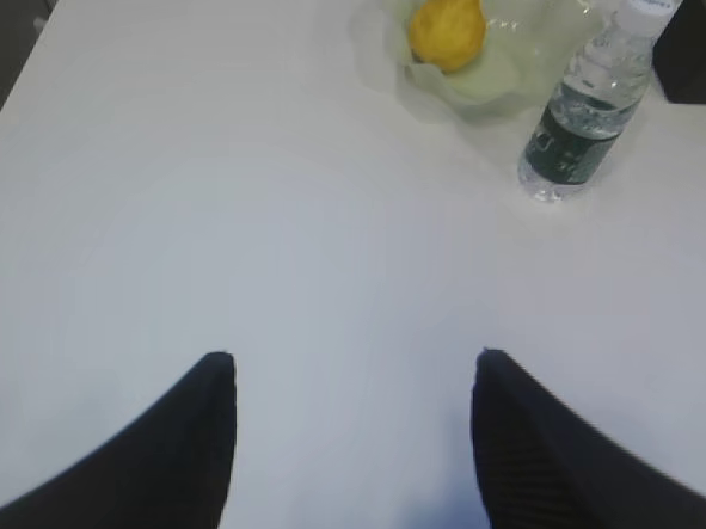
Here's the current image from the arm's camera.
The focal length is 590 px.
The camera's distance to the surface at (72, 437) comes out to 36.5 cm.
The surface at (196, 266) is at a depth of 43.5 cm.
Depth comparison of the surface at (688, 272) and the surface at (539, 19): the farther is the surface at (539, 19).
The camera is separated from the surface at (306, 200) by 47.7 cm.
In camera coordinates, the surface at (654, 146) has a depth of 54.7 cm.
